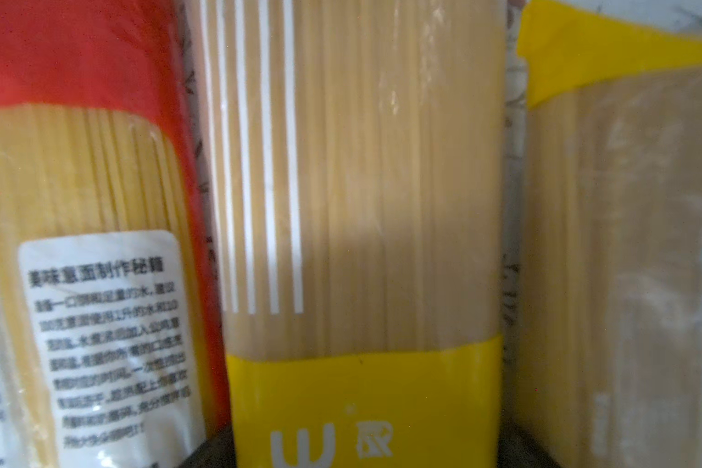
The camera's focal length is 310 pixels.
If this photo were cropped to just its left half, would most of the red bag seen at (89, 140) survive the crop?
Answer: yes
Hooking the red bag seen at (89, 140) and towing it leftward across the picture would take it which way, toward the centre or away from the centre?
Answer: away from the centre
